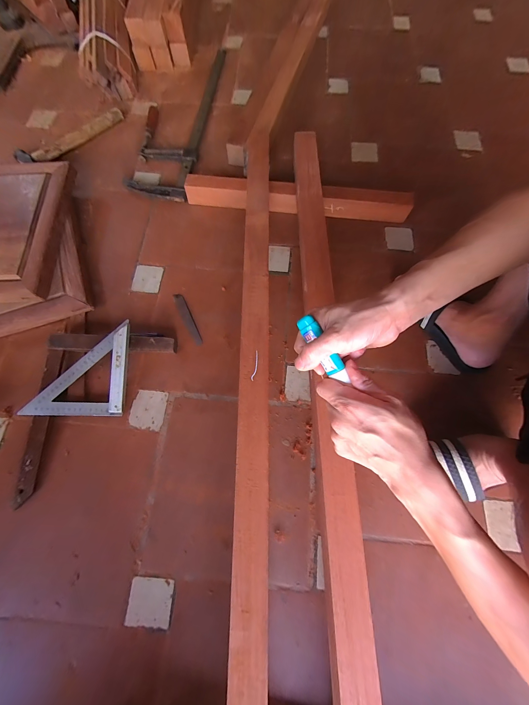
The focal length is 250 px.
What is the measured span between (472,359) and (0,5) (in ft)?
5.427

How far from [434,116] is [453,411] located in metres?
1.115

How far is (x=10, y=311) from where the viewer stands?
53.5 centimetres

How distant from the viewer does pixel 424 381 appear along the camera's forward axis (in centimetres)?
52.1

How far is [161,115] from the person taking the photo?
0.769 m

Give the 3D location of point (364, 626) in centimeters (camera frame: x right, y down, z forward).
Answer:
(12.6, 34.5, 31.6)

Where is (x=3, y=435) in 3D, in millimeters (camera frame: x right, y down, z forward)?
(-514, 163, 494)

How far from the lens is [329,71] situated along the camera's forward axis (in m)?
0.862

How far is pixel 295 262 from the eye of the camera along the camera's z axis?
2.001 ft

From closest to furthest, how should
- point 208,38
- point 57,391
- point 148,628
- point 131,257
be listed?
point 148,628 < point 57,391 < point 131,257 < point 208,38

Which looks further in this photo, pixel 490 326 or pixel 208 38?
pixel 208 38

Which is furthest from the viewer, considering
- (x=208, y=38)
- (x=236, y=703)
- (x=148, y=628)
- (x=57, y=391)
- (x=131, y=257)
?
(x=208, y=38)

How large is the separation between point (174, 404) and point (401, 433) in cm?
41.1

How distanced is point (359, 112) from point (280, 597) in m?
1.296

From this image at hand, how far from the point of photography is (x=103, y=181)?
678 mm

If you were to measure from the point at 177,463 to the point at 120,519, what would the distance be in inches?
5.21

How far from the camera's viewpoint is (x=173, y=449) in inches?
18.88

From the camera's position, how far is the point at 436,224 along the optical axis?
2.268 ft

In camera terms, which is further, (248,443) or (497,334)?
(497,334)

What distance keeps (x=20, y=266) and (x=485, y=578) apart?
2.818ft

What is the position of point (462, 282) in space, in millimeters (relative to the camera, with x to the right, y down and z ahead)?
(218, -77, 277)

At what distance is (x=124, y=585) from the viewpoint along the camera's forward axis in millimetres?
419

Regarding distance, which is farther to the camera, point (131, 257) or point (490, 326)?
point (131, 257)
